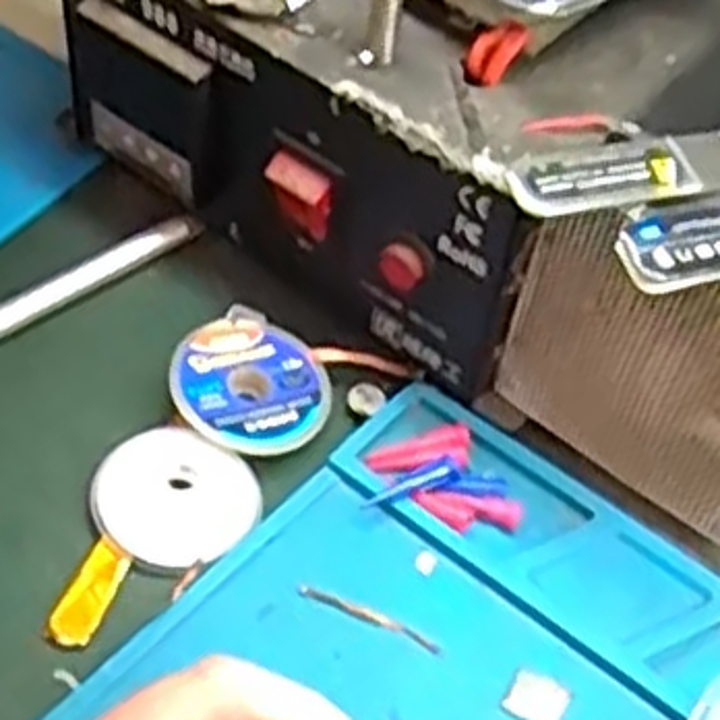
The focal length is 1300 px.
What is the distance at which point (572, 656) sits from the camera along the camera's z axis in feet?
1.09

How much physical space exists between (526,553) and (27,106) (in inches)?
9.16

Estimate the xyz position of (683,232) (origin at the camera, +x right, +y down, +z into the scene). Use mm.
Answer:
(71, -27, 300)

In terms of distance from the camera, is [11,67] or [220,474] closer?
[220,474]

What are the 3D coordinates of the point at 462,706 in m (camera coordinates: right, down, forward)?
(0.026, 0.086, 0.320)

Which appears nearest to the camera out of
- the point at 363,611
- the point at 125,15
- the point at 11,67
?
the point at 363,611

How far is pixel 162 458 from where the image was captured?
352mm

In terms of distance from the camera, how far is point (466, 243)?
0.34 m

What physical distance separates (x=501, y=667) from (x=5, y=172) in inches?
9.04

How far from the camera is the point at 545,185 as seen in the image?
306 mm

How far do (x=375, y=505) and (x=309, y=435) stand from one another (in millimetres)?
29

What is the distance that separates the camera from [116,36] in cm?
37.5

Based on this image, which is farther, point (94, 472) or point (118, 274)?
point (118, 274)

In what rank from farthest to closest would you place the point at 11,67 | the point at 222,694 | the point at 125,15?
the point at 11,67
the point at 125,15
the point at 222,694

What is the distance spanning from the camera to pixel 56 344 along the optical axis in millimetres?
388

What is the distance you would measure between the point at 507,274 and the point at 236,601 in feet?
0.35

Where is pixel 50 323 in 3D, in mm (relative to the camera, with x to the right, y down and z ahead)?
(-93, -11, 392)

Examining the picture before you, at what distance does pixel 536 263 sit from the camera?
338 mm

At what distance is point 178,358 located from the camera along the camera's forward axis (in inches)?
14.40

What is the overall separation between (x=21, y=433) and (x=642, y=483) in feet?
0.57

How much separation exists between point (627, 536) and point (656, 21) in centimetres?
13.5

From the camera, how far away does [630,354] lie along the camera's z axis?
336mm
